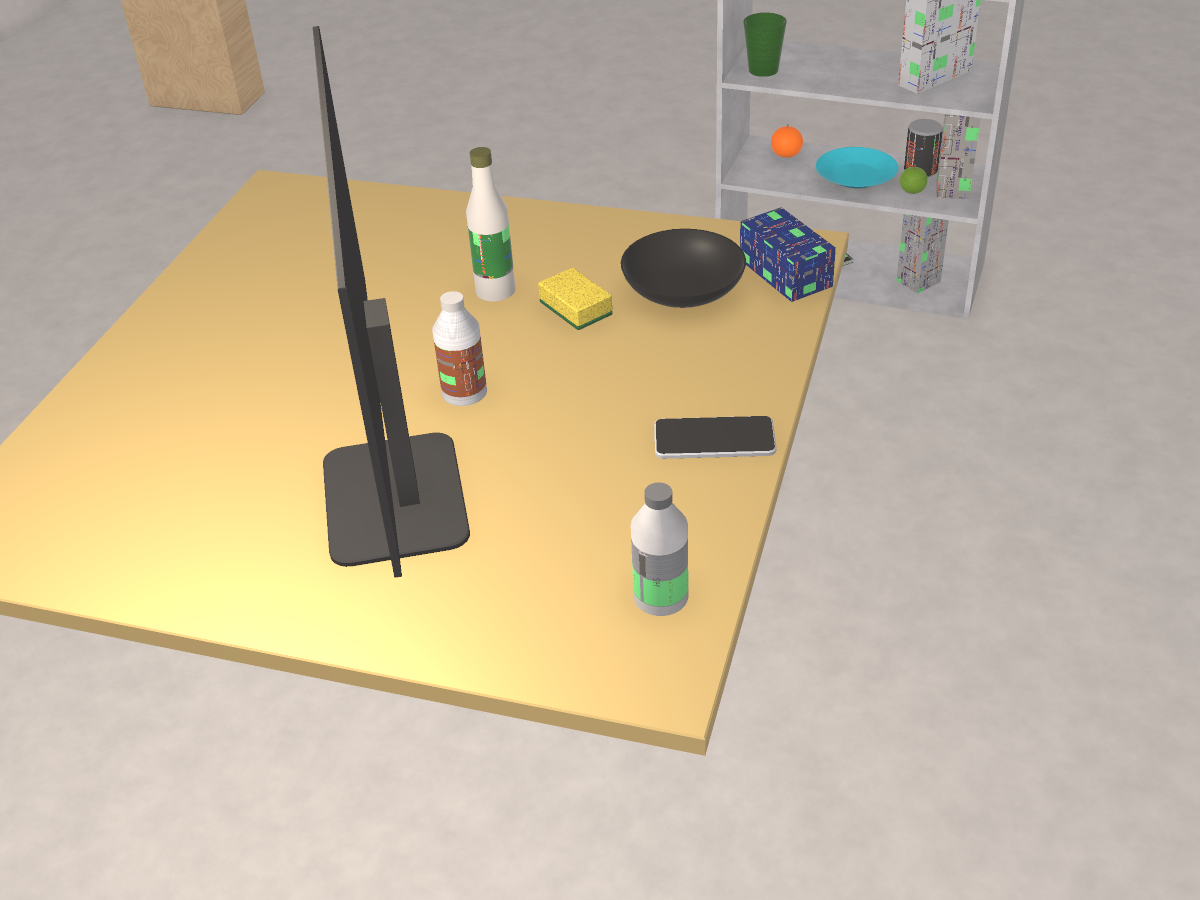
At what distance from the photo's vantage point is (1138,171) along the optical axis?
11.801 ft

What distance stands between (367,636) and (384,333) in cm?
34.2

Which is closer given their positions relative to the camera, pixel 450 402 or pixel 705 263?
pixel 450 402

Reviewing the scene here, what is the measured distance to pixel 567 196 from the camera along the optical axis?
363.2 cm

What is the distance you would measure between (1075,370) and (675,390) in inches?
55.21

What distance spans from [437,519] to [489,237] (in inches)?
19.60

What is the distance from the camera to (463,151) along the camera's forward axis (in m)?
3.844

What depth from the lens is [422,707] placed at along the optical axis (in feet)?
7.725

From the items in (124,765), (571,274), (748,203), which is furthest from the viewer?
(748,203)

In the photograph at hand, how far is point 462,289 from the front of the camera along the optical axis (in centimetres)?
212.2

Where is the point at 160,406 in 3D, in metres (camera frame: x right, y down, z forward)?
(-0.605, -0.060, 1.933)

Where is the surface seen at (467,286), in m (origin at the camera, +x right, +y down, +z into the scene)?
(-0.201, -0.248, 2.127)

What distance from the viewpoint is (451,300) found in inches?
71.73

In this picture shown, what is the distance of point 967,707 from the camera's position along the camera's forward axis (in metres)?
2.303

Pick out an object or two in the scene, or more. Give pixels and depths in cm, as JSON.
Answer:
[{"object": "box", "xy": [787, 254], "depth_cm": 202.8}, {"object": "sponge", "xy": [575, 298], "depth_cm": 202.7}]

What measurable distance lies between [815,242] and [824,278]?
0.055 m

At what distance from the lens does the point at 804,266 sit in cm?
202.7
